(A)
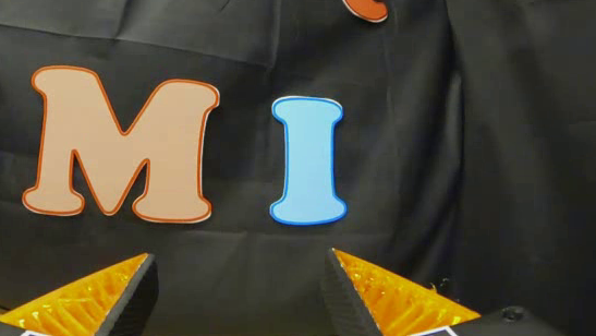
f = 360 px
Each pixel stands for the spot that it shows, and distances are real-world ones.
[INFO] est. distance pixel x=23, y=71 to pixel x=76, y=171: 25.5 cm
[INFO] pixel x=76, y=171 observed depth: 56.2 cm
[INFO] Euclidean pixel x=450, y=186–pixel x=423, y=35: 48.0 cm
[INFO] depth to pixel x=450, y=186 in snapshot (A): 90.1 cm
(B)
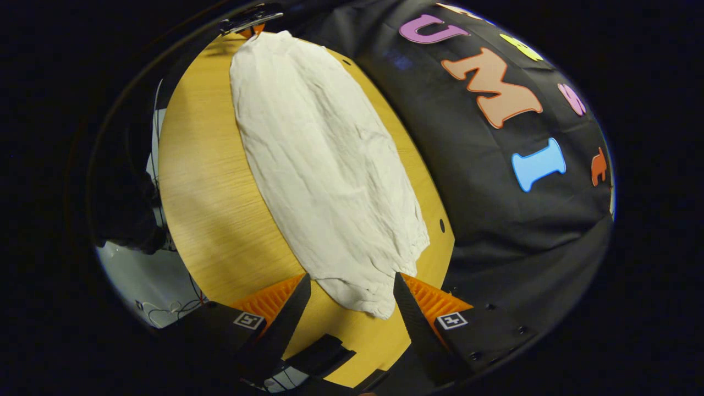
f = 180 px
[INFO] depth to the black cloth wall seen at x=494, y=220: 56.1 cm
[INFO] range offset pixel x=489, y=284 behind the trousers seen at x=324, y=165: 31.9 cm
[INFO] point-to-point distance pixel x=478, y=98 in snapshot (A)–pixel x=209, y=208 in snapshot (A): 78.0 cm
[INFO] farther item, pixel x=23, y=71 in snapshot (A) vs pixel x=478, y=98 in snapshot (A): pixel x=478, y=98 in snapshot (A)
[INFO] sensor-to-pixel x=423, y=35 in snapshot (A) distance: 89.8 cm
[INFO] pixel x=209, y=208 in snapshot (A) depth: 65.8 cm
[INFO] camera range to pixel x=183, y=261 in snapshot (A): 64.7 cm
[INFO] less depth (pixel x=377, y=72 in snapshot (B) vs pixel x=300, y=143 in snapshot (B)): pixel x=300, y=143 in snapshot (B)
